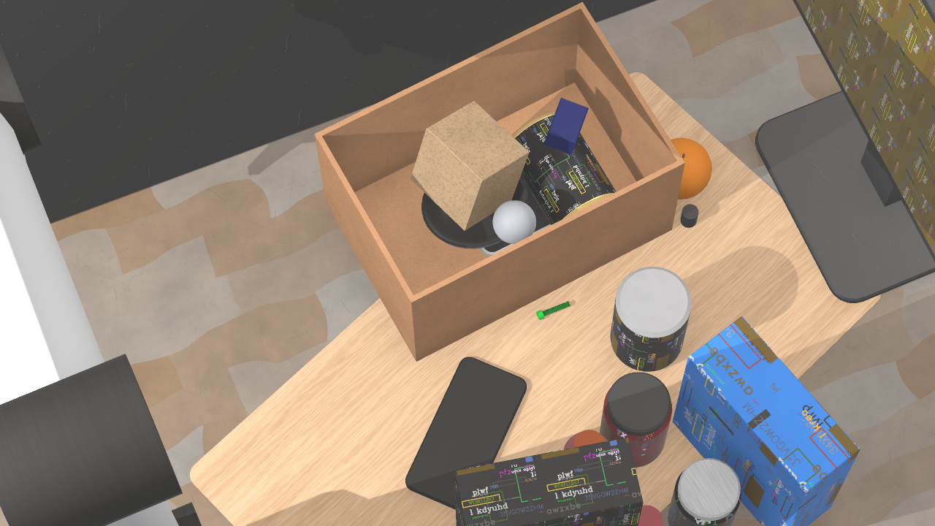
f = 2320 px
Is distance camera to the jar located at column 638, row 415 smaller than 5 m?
Yes

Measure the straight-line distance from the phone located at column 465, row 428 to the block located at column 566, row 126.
0.32 m

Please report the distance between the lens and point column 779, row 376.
2.14 m

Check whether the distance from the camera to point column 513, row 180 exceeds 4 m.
No

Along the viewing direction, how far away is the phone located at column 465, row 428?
2.32 m

